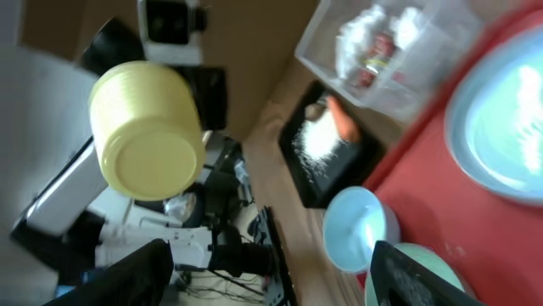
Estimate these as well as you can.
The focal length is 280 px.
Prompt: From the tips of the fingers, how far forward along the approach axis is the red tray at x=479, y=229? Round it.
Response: 16 cm.

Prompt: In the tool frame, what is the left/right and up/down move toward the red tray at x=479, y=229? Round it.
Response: 23 cm to the right / 13 cm down.

